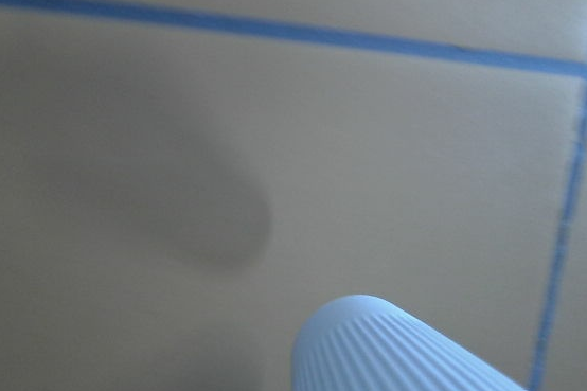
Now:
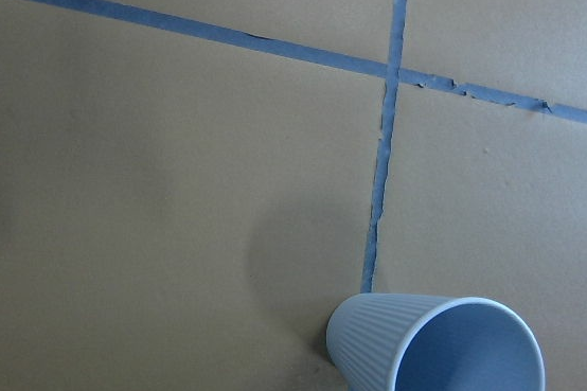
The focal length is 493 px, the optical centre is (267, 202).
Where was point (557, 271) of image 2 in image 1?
out of view
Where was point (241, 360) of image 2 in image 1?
hidden
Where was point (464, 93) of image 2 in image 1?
out of view
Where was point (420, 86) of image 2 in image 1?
out of view
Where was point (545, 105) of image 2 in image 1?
out of view
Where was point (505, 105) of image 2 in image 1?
out of view
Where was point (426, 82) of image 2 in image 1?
out of view
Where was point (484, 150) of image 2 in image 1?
out of view
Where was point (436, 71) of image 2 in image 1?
out of view
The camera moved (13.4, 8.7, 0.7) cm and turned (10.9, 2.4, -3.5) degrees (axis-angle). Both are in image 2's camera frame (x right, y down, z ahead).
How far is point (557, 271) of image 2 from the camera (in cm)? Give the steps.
Match in image 1: out of view, so can't triangulate
Depth by eye: about 36.6 cm
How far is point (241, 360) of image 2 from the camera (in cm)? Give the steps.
Match in image 1: hidden, so can't triangulate
Depth by eye: about 30.4 cm
